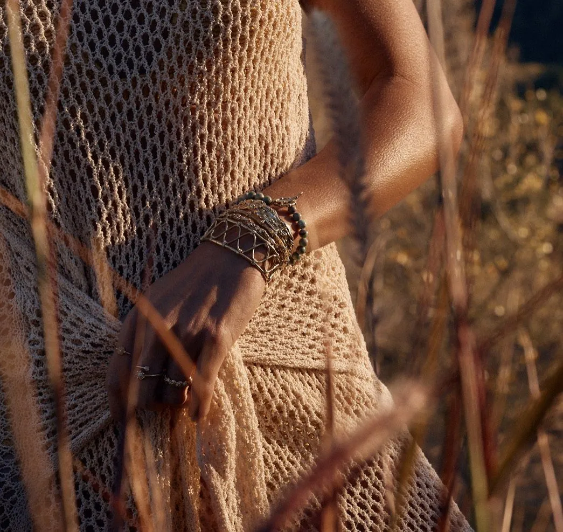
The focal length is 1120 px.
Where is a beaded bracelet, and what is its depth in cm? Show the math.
Position in the image: (292, 215)
Endpoints: (251, 191), (306, 250)
Size in the image = √((306 - 251)² + (250 - 191)²) = 81 px
True size ≈ 6.2 cm
Depth = focal length × true size / size in the image = 1120 × 6.2 / 81 = 85.7 cm
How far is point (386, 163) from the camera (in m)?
0.898
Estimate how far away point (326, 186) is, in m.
0.884
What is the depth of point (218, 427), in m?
0.836
